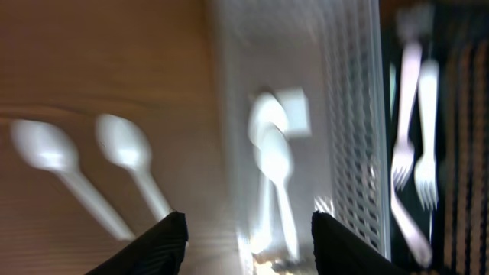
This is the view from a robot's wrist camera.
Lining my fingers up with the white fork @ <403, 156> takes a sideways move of 18.4 centimetres to the right.
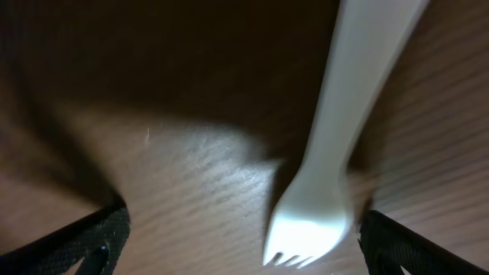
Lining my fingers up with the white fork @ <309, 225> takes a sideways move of 2.7 centimetres to the right.
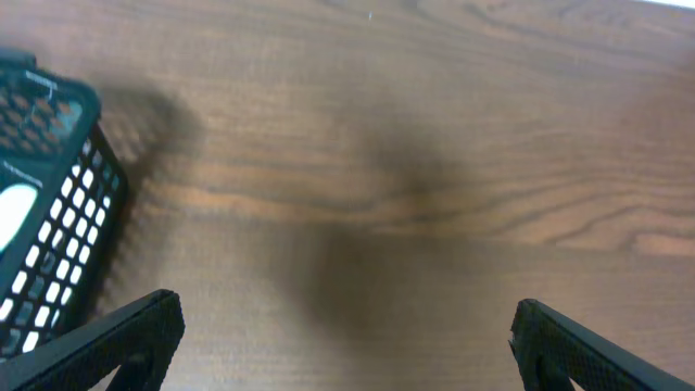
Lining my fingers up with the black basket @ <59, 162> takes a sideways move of 14.0 centimetres to the left.
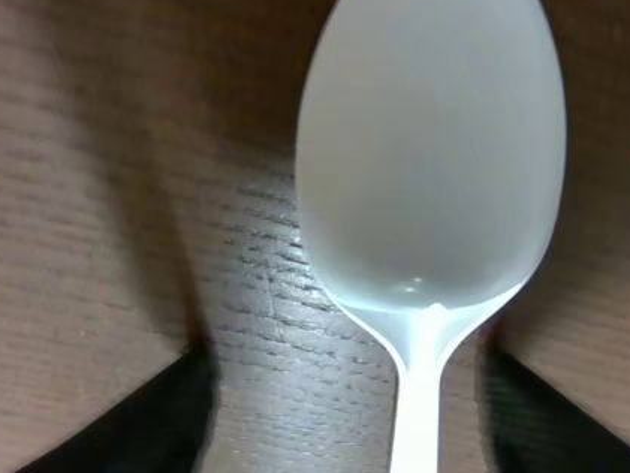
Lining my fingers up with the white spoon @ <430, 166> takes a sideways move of 1.3 centimetres to the right.
